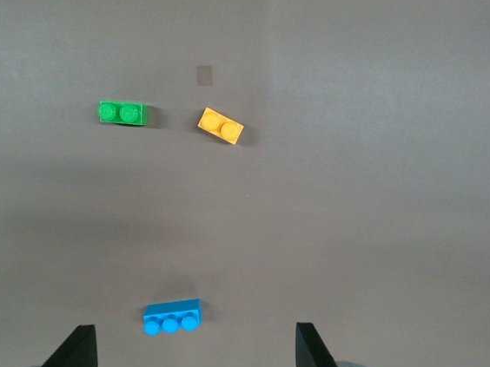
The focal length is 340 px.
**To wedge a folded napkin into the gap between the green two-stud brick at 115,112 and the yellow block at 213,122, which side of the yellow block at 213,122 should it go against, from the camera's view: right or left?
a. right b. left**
b.

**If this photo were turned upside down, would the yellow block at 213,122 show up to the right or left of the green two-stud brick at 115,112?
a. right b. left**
b.

